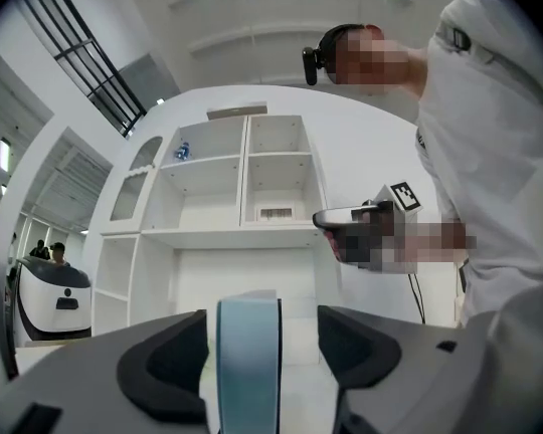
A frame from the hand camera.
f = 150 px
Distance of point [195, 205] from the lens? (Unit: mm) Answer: About 781 millimetres.
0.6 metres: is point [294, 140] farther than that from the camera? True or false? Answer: True
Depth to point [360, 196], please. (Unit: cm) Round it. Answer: Approximately 78 centimetres.
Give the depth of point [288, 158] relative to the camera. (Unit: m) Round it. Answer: 0.61 metres from the camera.
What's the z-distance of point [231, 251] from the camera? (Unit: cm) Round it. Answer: I'd say 72 centimetres.
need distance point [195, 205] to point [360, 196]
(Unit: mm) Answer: Roughly 905 millimetres.
